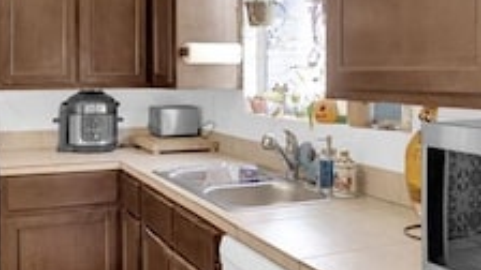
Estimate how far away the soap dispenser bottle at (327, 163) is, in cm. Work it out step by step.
Edges: (327, 135), (327, 192)
True span ≈ 22.0 cm
Span in the image = 192 - 135 = 57 px
Focal length ≈ 570 px
Distance = focal length * true span / span in the image = 570 * 22.0 / 57 = 220.0 cm
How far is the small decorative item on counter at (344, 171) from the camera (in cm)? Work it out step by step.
Edges: (346, 150), (345, 197)
True span ≈ 17.2 cm
Span in the image = sqrt((346 - 345)^2 + (197 - 150)^2) = 47 px
Distance = focal length * true span / span in the image = 570 * 17.2 / 47 = 208.6 cm
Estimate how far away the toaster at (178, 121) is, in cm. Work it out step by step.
Edges: (147, 121), (203, 121)
True span ≈ 32.3 cm
Span in the image = 203 - 147 = 56 px
Distance = focal length * true span / span in the image = 570 * 32.3 / 56 = 328.8 cm
